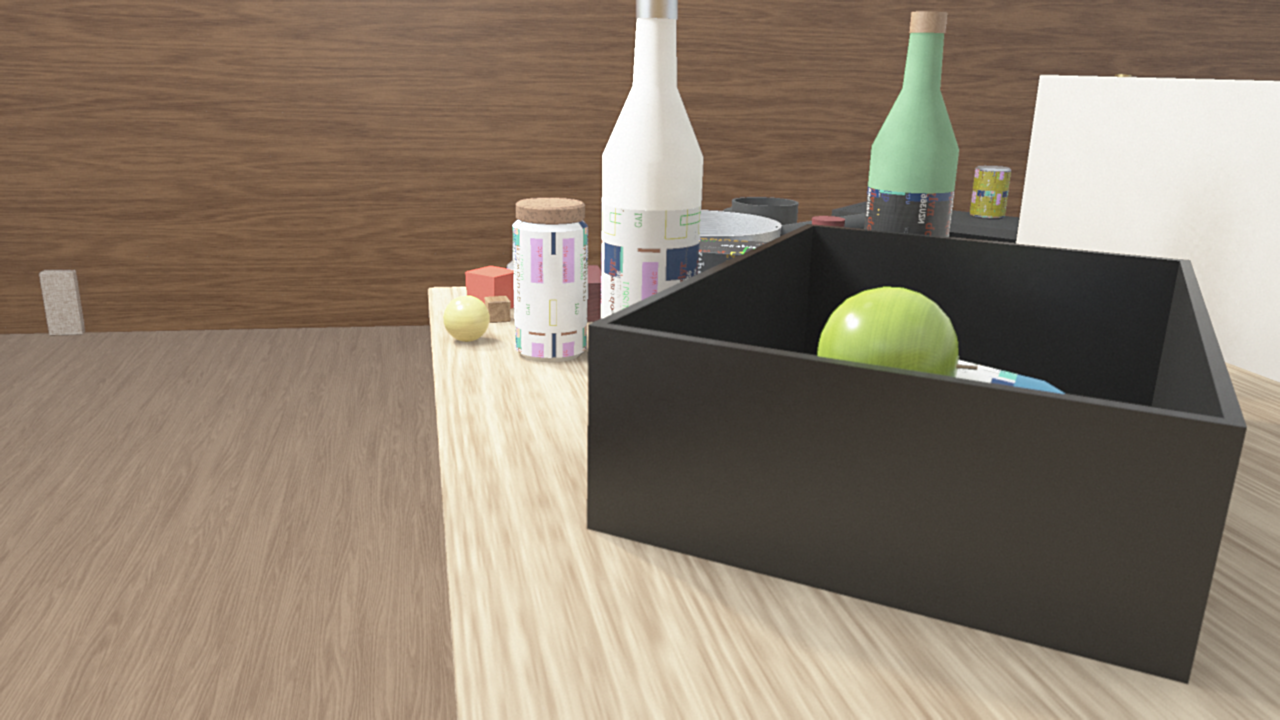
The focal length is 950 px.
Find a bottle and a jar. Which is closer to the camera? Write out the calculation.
Bottle: pixel (651, 174), depth: about 68.8 cm
Jar: pixel (550, 279), depth: about 80.6 cm
Depths: 68.8 < 80.6
Closer to the camera: bottle
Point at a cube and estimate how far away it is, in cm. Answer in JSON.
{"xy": [498, 309], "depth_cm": 95.2}
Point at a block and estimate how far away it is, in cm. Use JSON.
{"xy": [490, 283], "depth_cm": 98.3}
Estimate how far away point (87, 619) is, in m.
1.76
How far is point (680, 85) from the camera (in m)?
3.64
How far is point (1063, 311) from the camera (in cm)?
76.3
